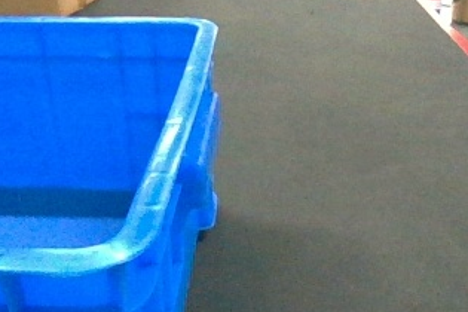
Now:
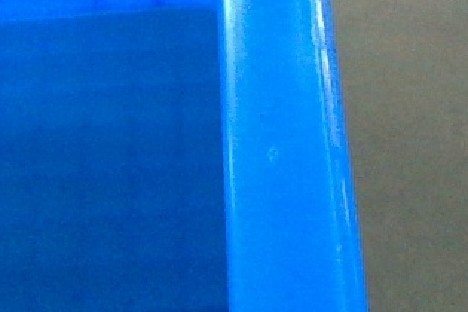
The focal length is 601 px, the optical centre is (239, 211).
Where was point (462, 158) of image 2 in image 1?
[382, 130]
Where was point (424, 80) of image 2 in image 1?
[364, 88]
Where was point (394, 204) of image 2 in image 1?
[322, 149]
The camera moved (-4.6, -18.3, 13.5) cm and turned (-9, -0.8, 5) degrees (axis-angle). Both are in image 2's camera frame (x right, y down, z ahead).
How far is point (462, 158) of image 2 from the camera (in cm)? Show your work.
In image 1: (382, 130)
Lens distortion: small
With the camera's turn undone = (382, 130) rotated by (9, 0.8, -5) degrees = (384, 17)
Disparity in y = 17 - 158 = -141 px
Pixels from centre = 17 - 211 = -194 px
Depth = (focal length * move down - pixels from centre * move ahead) / disparity = (601 * (-18.3) - (-194) * 13.5) / (-141) = (-10998.3 - (-2619)) / (-141) = -8379.3 / (-141) = 59.4 cm
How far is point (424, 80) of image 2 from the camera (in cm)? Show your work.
In image 1: (364, 88)
Lens distortion: small
With the camera's turn undone = (364, 88) rotated by (9, 0.8, -5) degrees = (363, -27)
Disparity in y = -27 - 80 = -107 px
Pixels from centre = -27 - 211 = -238 px
Depth = (focal length * move down - pixels from centre * move ahead) / disparity = (601 * (-18.3) - (-238) * 13.5) / (-107) = (-10998.3 - (-3213)) / (-107) = -7785.3 / (-107) = 72.8 cm
